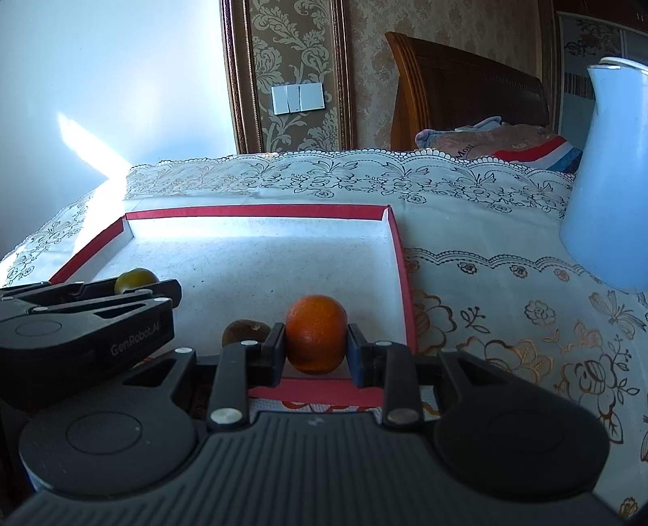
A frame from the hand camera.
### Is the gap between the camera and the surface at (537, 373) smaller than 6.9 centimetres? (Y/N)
N

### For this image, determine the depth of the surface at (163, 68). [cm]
65.1 centimetres

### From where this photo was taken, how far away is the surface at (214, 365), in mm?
85 millimetres

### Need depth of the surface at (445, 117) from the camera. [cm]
107.0 centimetres

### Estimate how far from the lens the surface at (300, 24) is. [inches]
28.4 inches

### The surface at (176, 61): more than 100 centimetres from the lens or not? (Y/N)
N

